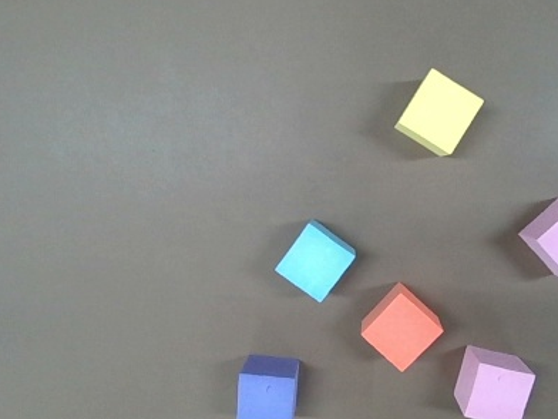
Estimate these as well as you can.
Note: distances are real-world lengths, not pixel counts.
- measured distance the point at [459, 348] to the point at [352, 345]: 4.8 inches
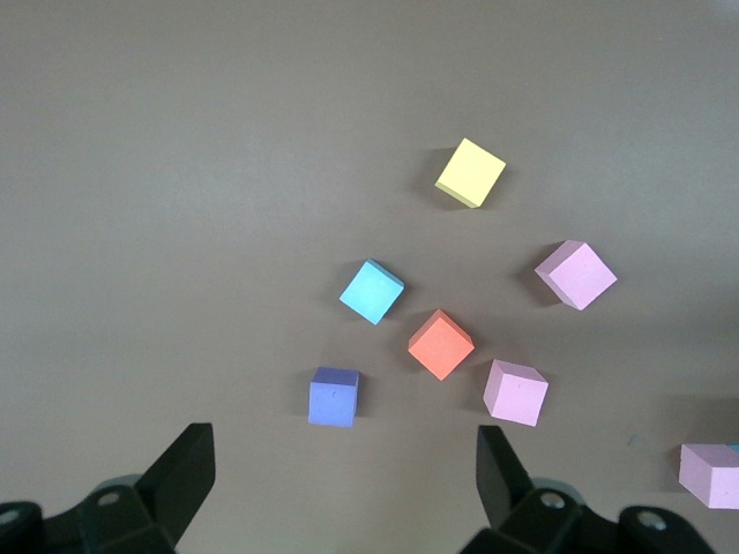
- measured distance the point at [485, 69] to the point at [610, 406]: 19.7 inches
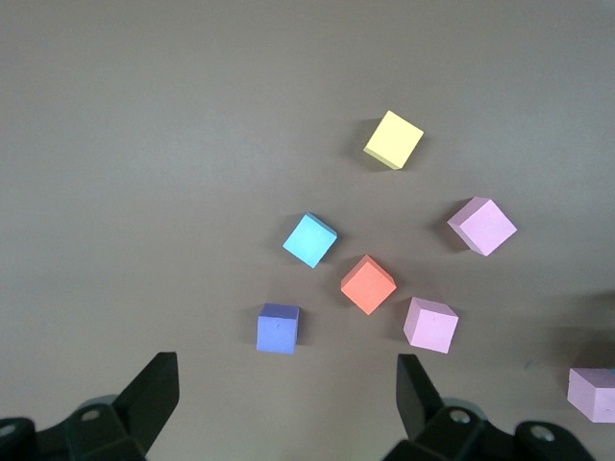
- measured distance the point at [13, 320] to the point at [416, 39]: 33.5 inches
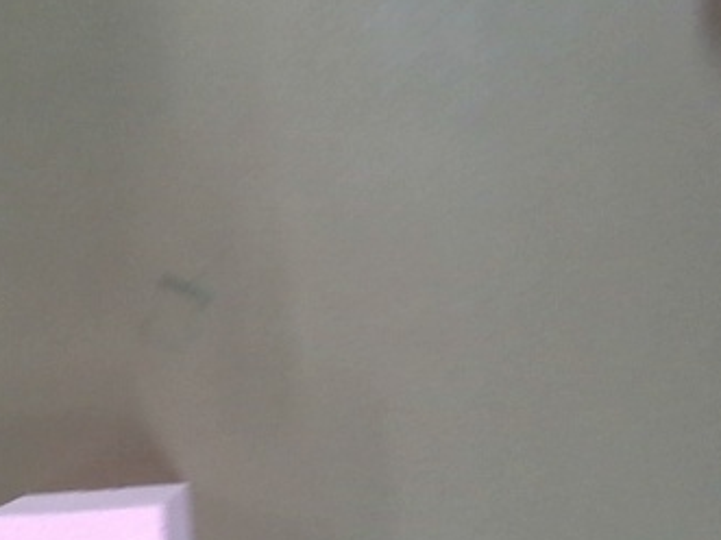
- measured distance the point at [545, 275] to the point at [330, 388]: 3.5 inches
